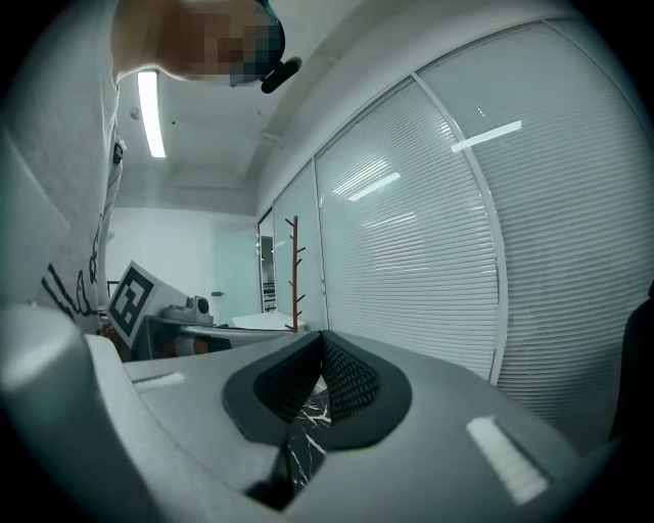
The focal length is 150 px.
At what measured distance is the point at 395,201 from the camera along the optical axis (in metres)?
0.784

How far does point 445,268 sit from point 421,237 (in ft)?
0.606

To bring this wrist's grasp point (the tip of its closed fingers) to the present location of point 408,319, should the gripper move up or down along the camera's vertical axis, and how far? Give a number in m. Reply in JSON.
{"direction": "down", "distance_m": 0.267}

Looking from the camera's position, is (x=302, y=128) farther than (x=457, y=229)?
Yes

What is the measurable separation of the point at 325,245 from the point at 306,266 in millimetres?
331

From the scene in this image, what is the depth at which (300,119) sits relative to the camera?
1.569 meters

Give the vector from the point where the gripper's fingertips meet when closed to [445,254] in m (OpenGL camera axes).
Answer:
(0.545, 0.073, -0.497)

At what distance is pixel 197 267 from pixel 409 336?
3.140m

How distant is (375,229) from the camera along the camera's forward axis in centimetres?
89.4

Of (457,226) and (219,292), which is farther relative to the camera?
(219,292)

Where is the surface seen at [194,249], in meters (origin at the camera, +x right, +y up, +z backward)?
(-2.356, 0.168, -2.263)

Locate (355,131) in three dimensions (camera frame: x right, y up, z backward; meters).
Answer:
(0.216, 0.979, -0.973)

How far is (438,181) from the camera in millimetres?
598

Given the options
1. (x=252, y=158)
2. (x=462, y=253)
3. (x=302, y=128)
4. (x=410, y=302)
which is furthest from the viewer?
(x=252, y=158)

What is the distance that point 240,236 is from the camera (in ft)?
8.910

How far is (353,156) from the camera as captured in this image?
100.2 centimetres

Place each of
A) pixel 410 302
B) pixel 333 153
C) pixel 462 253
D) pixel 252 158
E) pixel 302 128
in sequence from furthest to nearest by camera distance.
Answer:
pixel 252 158, pixel 302 128, pixel 333 153, pixel 410 302, pixel 462 253

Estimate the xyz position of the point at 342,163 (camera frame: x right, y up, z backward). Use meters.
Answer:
(0.125, 0.740, -1.085)

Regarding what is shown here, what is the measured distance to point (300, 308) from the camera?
1555mm

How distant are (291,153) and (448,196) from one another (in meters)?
1.852

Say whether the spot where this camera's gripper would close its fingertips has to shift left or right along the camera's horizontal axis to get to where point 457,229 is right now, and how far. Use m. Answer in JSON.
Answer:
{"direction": "right", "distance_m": 0.583}

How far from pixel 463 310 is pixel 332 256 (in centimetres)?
89.3

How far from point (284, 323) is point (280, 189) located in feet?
5.494

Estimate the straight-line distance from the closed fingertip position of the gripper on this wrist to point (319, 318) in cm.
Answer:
129.8

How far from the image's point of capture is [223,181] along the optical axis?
259.2 centimetres

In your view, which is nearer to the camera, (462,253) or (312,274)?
(462,253)

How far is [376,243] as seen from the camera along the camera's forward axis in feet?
2.916
